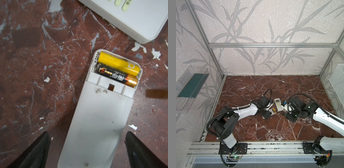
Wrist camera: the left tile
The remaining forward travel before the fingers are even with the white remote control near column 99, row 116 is 0.7 centimetres.
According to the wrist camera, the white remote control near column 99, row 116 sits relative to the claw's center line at 2.0 centimetres up.
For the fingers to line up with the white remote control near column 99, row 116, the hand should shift 1.2 centimetres to the right.
